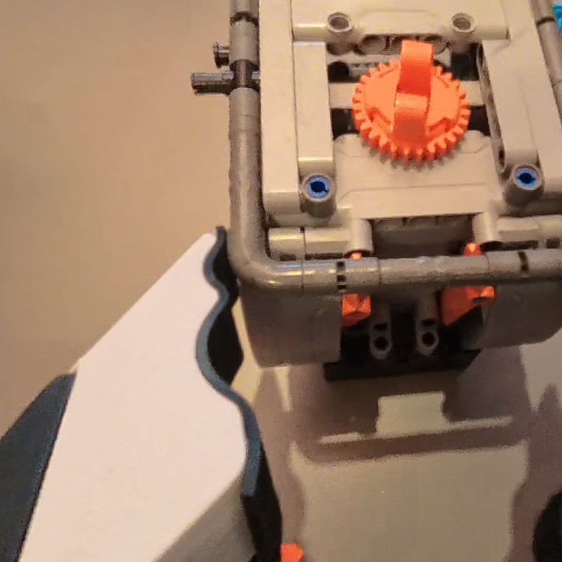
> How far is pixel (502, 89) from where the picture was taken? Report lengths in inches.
5.1 in
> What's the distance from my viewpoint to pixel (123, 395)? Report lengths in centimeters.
9.1 cm
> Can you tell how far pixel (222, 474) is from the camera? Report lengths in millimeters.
75 mm
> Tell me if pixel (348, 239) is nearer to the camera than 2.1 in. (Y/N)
N
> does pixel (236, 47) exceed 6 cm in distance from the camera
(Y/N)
Y
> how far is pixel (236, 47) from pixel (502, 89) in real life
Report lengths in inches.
2.6 in
